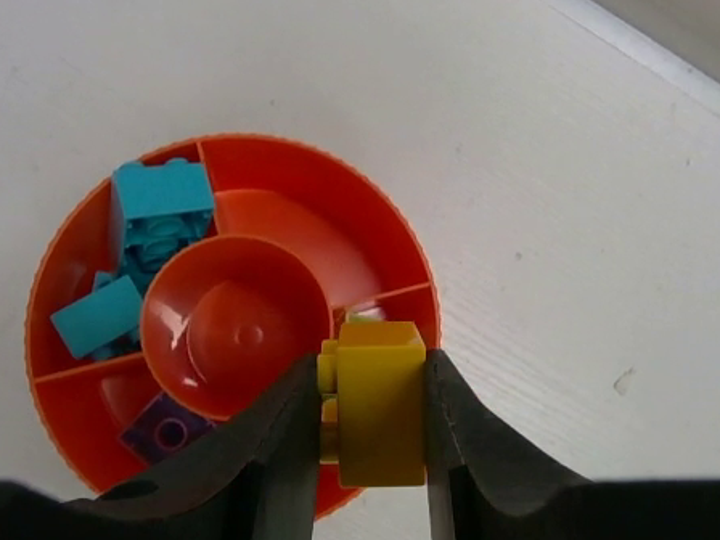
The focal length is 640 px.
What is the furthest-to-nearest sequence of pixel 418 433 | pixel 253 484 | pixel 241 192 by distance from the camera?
pixel 241 192
pixel 418 433
pixel 253 484

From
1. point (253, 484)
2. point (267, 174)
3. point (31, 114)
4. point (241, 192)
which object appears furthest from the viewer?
point (31, 114)

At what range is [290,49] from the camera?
1.155ft

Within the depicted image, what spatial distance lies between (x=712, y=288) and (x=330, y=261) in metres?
0.23

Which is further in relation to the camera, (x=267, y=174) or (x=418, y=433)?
(x=267, y=174)

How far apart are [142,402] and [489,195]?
20.8 centimetres

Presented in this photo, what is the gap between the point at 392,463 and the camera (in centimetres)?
13.7

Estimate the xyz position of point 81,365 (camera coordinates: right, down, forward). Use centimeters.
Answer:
(-10.4, 3.6, 24.2)

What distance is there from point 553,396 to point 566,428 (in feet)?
0.06

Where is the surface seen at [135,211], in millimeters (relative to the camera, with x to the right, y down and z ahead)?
(-76, -20, 221)

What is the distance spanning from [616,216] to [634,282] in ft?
0.13

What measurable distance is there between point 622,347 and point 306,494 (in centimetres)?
28.7

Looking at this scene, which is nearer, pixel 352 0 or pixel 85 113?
pixel 85 113

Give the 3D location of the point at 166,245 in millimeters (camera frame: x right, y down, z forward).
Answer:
(-75, -10, 252)

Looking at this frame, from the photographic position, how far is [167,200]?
228 millimetres

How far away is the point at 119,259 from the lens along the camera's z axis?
24.6 cm

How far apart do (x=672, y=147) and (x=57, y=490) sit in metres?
0.38

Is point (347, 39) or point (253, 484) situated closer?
point (253, 484)

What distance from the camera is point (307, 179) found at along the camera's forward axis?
0.901 ft

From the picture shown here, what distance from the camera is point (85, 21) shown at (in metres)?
0.34

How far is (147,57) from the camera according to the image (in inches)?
13.44

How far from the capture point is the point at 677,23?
391mm

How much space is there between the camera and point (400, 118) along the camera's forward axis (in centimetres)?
35.5
